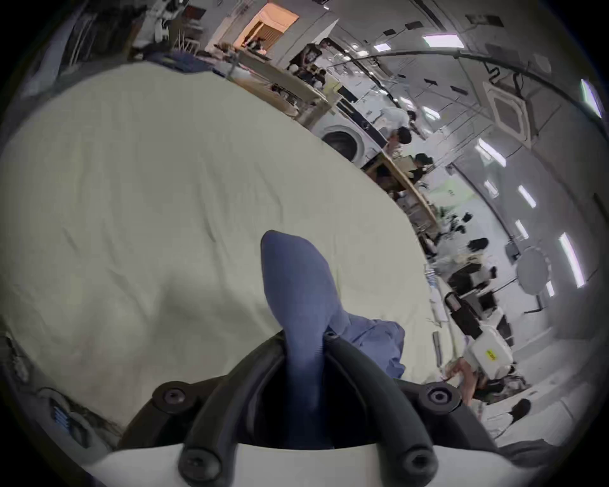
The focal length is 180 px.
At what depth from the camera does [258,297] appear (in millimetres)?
236

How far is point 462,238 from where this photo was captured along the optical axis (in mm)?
3552

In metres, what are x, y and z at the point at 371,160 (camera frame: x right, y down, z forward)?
(0.647, -0.810, 1.559)

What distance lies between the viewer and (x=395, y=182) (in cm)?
212.2

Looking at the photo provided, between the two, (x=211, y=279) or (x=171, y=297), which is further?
(x=211, y=279)

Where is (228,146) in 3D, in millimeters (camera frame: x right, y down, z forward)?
(-173, -220, 347)

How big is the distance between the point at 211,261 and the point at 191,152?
22.1 centimetres

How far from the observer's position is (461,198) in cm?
369.0

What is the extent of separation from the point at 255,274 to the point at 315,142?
767 millimetres

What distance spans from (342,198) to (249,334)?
0.517 meters

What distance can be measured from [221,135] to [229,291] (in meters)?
0.363

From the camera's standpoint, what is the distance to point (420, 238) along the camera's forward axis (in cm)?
369.7

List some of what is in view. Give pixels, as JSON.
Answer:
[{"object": "blue shirt", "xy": [296, 289]}]

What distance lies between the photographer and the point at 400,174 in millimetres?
1555

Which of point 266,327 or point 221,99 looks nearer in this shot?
point 266,327

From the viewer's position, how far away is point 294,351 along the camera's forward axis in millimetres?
76

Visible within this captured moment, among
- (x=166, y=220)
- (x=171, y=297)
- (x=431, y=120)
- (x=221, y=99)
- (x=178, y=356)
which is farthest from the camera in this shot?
(x=431, y=120)

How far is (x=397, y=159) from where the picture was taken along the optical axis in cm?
175.8
